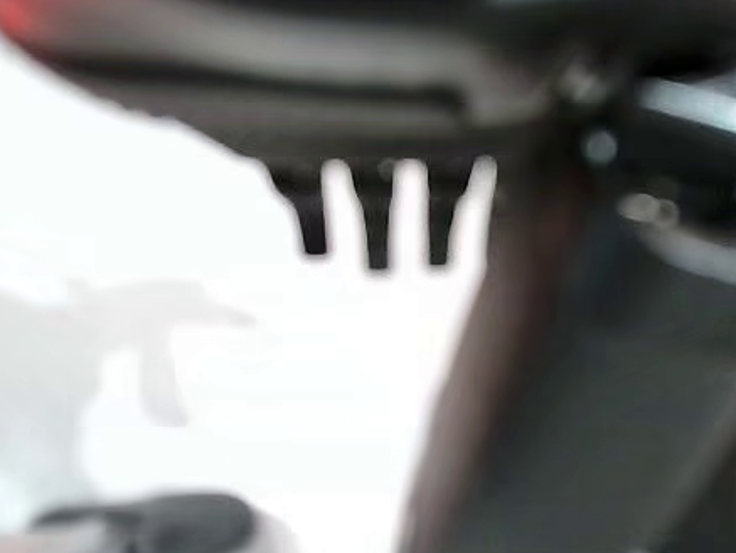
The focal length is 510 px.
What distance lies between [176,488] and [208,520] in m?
0.056

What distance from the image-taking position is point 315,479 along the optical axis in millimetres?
527

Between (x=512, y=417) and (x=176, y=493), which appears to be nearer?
(x=512, y=417)

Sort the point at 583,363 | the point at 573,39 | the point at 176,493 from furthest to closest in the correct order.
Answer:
1. the point at 176,493
2. the point at 583,363
3. the point at 573,39

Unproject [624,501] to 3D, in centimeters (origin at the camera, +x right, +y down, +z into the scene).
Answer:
(4.9, 4.3, 9.2)

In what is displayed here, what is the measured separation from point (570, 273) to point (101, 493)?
531 mm

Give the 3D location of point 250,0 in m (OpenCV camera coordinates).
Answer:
(-0.010, -0.024, 0.049)

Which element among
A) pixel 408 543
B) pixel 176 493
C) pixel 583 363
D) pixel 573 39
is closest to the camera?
pixel 573 39

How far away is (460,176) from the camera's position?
0.476ft

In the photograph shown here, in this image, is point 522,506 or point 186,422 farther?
point 186,422

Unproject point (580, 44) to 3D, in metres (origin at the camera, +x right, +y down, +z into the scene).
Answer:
(0.022, -0.024, 0.053)

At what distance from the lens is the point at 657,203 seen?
0.066 metres

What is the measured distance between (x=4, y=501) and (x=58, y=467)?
0.152 ft

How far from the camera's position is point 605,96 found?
0.064 meters

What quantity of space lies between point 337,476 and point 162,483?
0.551 ft

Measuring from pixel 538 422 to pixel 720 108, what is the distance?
0.056 meters

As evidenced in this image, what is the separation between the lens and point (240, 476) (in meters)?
0.512

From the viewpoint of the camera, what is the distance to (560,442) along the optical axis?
0.290 ft

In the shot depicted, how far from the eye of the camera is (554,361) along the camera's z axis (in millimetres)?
81

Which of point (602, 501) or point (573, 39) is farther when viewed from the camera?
point (602, 501)

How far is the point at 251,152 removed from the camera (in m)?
0.081

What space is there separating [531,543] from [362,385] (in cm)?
47.0

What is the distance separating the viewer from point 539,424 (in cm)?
8.8
